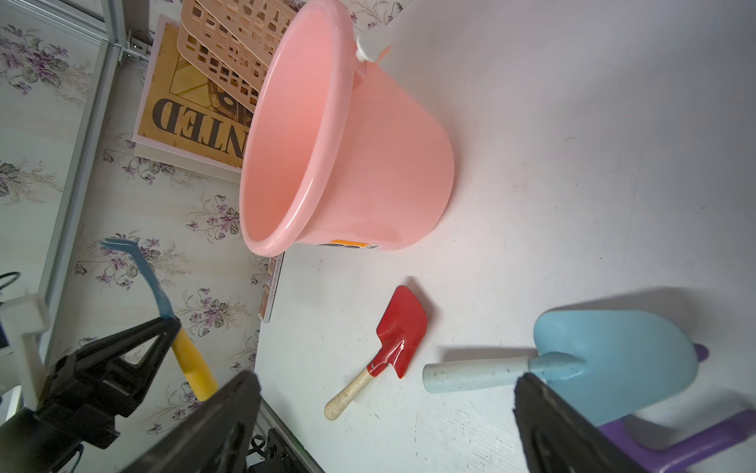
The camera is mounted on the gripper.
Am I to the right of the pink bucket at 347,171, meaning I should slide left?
Yep
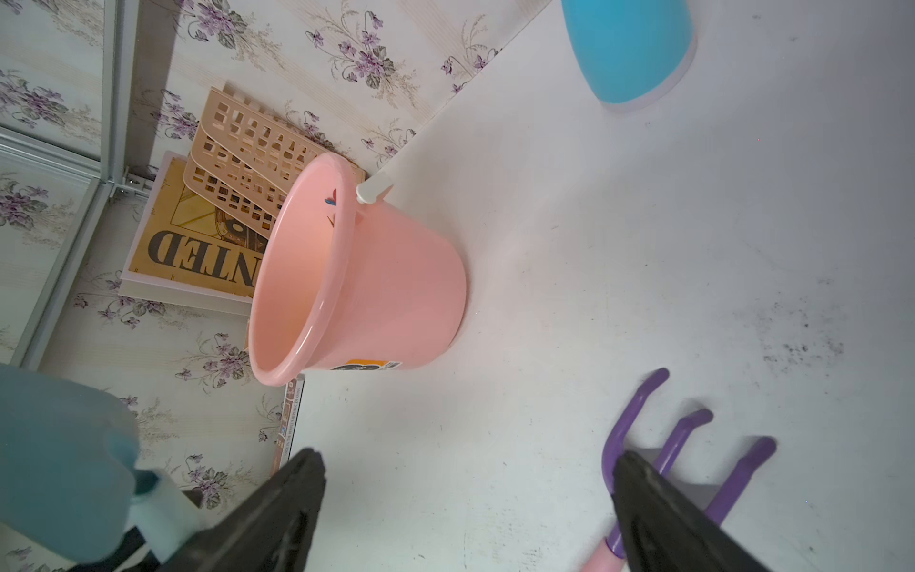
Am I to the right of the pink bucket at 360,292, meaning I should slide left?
Yep
